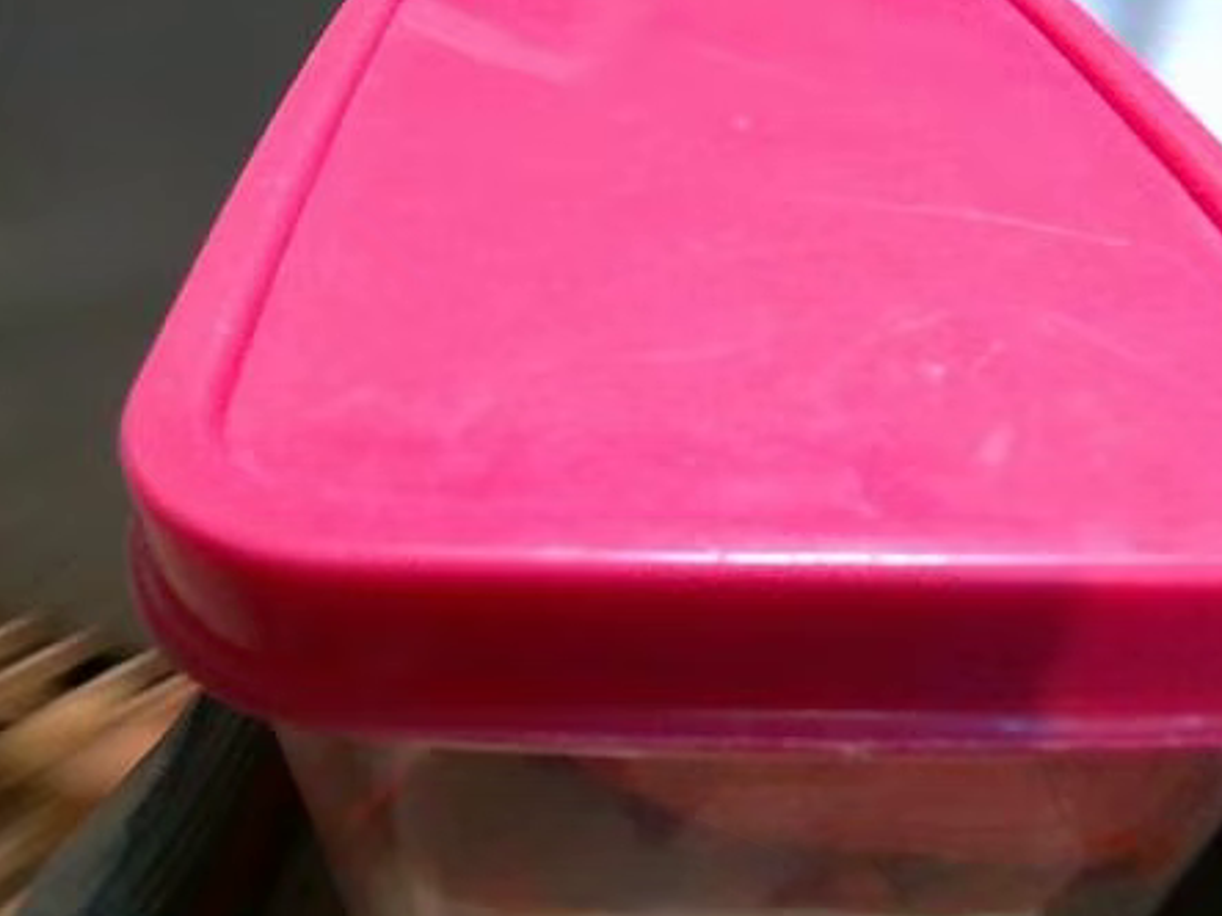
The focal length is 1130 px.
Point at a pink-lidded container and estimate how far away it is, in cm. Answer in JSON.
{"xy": [776, 481], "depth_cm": 5.3}
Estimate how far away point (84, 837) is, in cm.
6.3
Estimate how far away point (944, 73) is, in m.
0.082
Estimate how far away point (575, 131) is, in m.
0.075
